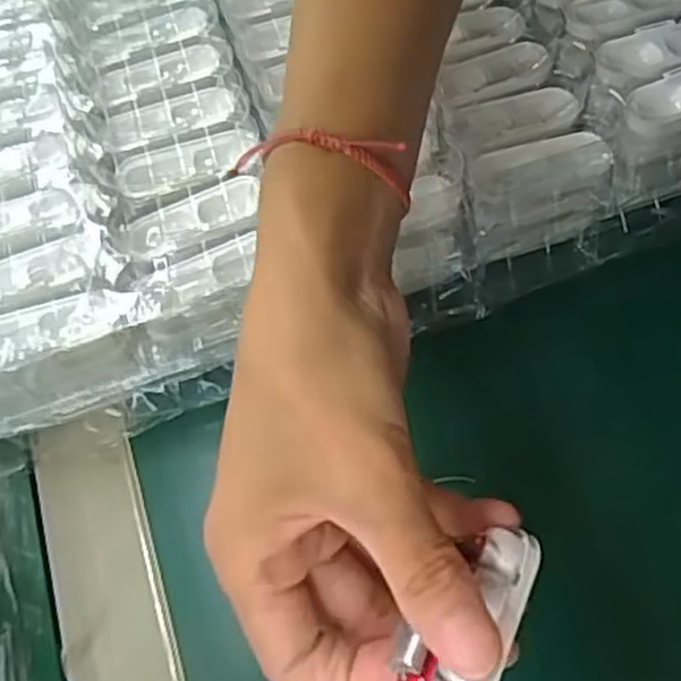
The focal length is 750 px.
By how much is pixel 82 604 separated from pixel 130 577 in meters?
0.02

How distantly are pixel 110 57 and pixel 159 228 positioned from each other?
116 millimetres

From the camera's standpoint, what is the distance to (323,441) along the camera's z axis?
21.4 centimetres

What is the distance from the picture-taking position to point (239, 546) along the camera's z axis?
0.23 m

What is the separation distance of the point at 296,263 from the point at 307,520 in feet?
0.24

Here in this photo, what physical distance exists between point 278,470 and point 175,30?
10.28 inches

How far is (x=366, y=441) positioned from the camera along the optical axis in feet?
0.70

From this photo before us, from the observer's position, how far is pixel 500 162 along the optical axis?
330mm

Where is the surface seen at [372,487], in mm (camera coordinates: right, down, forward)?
(10, 38, 211)

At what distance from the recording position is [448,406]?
34.4cm

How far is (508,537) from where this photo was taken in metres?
0.24

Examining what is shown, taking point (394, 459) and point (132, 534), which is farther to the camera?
point (132, 534)

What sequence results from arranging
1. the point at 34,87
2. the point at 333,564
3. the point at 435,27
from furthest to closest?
1. the point at 34,87
2. the point at 435,27
3. the point at 333,564

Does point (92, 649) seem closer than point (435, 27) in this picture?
No

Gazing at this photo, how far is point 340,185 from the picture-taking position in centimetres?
24.3

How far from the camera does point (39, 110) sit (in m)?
0.37

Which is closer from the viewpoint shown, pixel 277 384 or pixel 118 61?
pixel 277 384

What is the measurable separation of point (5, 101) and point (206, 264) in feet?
0.49

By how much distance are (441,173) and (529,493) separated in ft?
0.48

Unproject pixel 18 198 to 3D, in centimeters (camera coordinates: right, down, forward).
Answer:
(-14.2, -6.6, 35.5)

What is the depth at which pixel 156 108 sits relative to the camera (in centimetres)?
36.6

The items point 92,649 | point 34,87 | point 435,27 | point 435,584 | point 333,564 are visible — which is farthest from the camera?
point 34,87

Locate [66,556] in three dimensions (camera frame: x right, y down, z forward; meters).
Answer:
(-0.111, 0.087, 0.350)
